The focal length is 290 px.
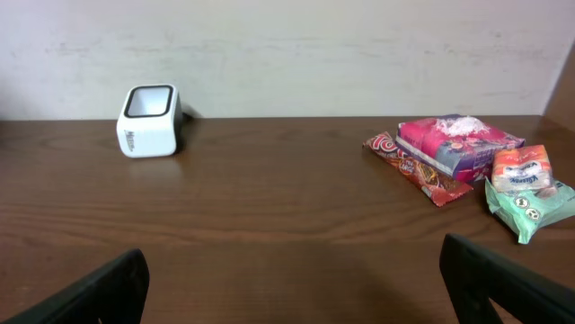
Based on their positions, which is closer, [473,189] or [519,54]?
[473,189]

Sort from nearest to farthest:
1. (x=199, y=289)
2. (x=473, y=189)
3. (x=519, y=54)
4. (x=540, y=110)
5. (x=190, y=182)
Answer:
(x=199, y=289)
(x=473, y=189)
(x=190, y=182)
(x=519, y=54)
(x=540, y=110)

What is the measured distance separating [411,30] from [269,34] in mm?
259

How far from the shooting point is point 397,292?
267mm

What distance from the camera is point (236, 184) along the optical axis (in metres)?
0.415

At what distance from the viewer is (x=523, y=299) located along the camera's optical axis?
63mm

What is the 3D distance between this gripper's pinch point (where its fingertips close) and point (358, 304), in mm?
199

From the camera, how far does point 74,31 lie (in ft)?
1.723

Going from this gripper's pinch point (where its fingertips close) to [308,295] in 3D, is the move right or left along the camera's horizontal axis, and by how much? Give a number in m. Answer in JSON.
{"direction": "right", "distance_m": 0.022}

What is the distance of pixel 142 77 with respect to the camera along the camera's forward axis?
572 millimetres

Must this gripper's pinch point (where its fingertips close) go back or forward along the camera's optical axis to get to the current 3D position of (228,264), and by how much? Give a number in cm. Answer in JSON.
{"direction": "forward", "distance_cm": 20.2}

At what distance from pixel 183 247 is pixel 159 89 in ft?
1.011

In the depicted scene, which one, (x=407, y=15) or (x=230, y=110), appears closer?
(x=407, y=15)

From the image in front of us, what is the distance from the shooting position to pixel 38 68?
56.3 centimetres

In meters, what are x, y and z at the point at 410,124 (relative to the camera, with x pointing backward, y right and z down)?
(-0.453, 0.195, -0.056)

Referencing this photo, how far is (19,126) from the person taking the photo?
1.946 feet

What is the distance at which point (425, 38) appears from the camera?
0.535 m

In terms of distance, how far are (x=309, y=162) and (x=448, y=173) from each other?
196mm

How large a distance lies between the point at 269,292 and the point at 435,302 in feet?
0.488

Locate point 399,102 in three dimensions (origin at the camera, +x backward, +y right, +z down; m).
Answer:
(-0.601, 0.237, -0.121)

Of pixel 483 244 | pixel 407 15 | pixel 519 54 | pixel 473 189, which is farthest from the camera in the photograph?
pixel 519 54

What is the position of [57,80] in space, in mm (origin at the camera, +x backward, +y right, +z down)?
(-575, -454, -160)

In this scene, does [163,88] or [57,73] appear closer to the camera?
[163,88]

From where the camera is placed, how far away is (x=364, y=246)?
12.44 inches

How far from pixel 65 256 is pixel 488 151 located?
1.705 ft

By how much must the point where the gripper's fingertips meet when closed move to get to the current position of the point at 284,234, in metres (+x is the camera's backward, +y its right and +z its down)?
(-0.237, 0.000, 0.049)

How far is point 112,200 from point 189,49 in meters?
0.309
